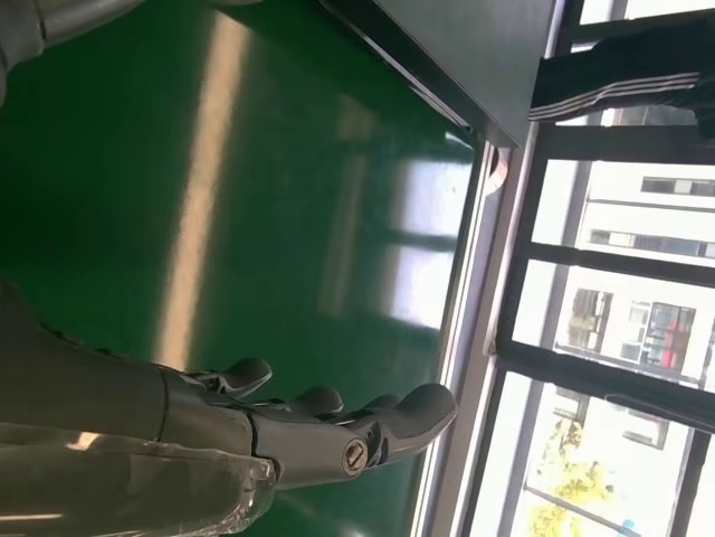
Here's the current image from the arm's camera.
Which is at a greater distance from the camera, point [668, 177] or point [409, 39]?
point [668, 177]

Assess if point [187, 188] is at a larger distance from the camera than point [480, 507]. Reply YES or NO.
NO

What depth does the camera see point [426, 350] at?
0.648 meters

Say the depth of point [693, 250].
2.122 meters

